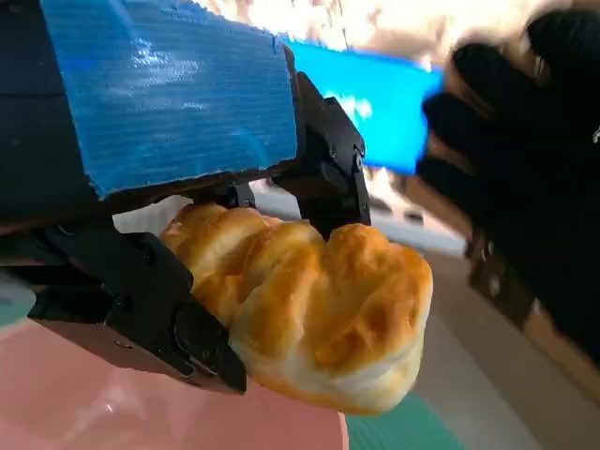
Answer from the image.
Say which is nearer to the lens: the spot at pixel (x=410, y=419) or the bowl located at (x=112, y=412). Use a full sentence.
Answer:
When the spot at pixel (x=410, y=419) and the bowl located at (x=112, y=412) are compared by distance to the camera, the closer is the bowl located at (x=112, y=412).
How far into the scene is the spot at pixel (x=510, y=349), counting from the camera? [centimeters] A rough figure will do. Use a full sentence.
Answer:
From the viewpoint of this photo, the spot at pixel (x=510, y=349) is 202 cm away.
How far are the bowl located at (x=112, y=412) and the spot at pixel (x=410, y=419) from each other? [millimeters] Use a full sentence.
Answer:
The direct distance between the bowl located at (x=112, y=412) and the spot at pixel (x=410, y=419) works out to 257 mm.
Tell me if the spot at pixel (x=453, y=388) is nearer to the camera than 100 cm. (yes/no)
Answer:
no
